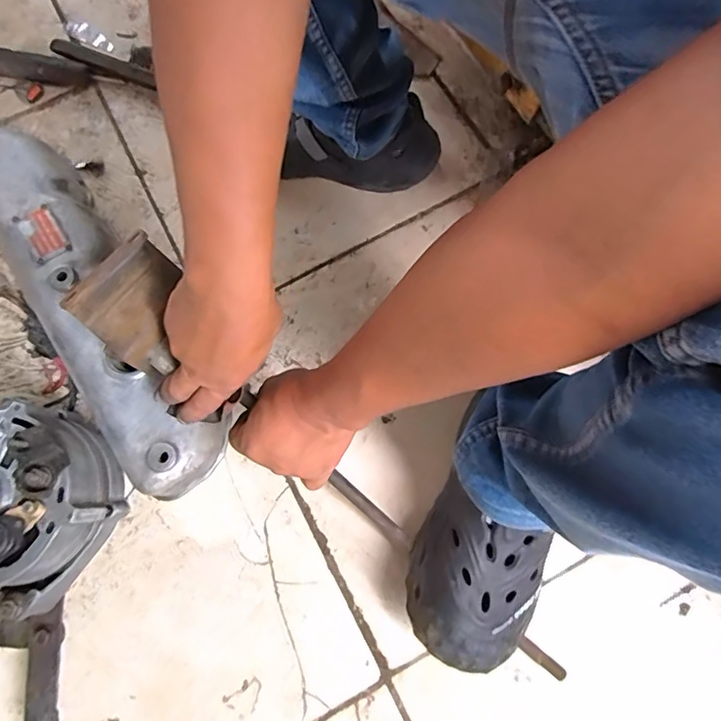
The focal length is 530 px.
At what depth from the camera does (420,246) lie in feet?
2.03

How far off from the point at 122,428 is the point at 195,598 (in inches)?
7.24

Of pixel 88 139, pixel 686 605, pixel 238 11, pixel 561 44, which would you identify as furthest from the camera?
pixel 88 139

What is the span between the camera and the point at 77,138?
63.1 centimetres

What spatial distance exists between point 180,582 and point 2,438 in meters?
0.23

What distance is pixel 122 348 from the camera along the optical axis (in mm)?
391

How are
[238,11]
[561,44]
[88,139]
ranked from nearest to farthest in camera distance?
1. [238,11]
2. [561,44]
3. [88,139]

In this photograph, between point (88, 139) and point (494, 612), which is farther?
point (88, 139)

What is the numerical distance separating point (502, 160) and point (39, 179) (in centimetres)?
53.3

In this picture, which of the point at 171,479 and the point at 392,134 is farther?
the point at 392,134

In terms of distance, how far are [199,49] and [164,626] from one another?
0.51m

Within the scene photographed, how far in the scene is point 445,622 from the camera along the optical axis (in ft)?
1.50

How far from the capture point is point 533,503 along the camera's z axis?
1.316 ft

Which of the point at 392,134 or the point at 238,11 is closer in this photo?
the point at 238,11

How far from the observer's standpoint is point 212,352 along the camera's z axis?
0.35m

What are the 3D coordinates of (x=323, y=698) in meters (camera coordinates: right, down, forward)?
(-0.036, 0.310, 0.508)

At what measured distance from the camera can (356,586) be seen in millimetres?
534

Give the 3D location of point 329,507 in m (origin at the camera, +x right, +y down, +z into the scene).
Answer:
(-0.035, 0.149, 0.553)

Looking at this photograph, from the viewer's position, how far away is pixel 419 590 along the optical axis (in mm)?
484

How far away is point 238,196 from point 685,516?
267 millimetres

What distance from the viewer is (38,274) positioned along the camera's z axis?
1.677 feet

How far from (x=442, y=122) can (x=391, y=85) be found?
0.17m

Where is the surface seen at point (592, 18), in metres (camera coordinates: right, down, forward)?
(0.124, -0.184, 0.282)
